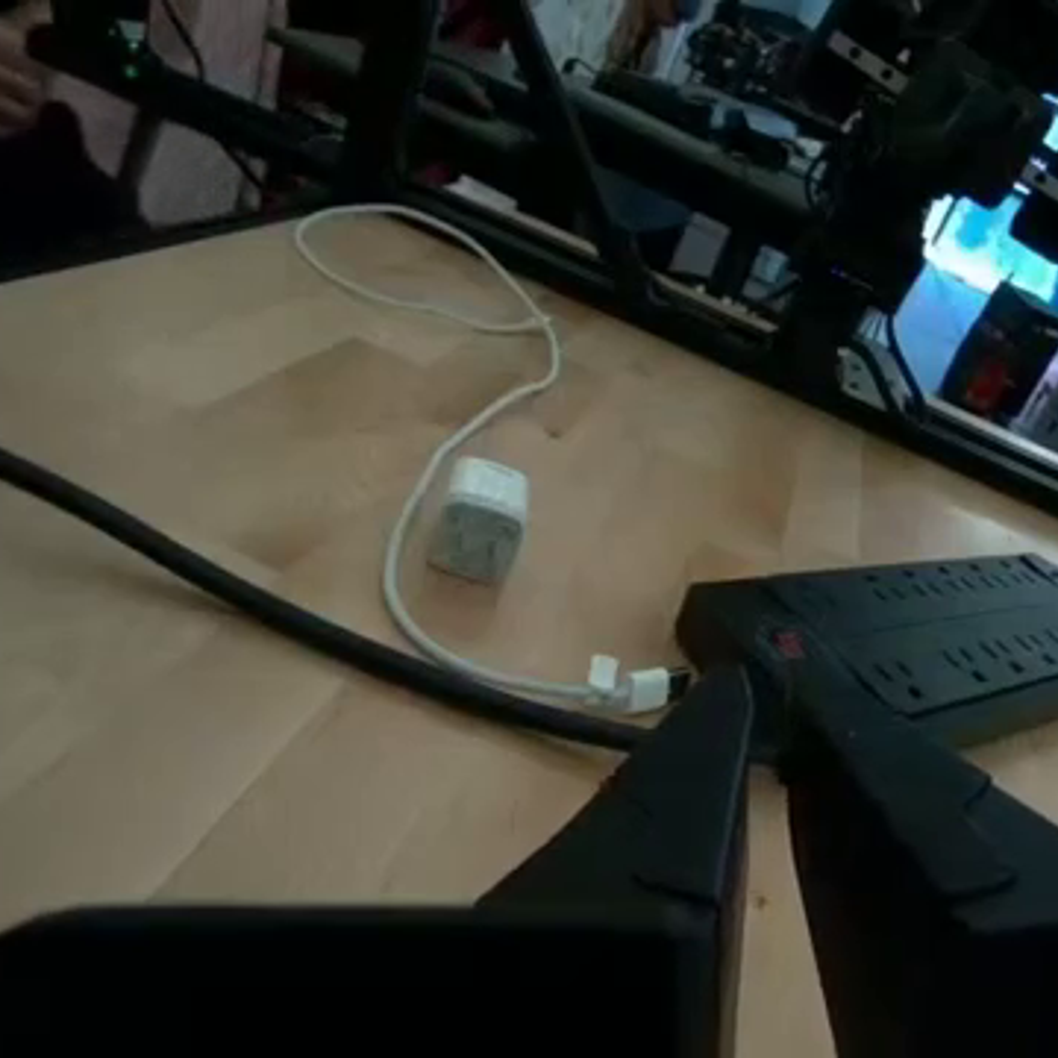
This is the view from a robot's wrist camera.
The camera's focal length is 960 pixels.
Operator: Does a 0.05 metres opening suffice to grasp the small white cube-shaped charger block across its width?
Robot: yep
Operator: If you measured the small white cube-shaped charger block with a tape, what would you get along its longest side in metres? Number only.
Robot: 0.046
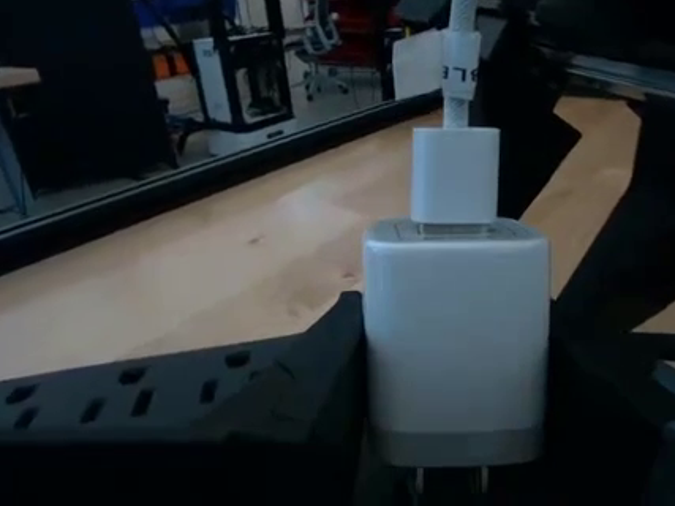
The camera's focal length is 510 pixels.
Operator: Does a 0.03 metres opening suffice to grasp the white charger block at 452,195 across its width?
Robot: yep
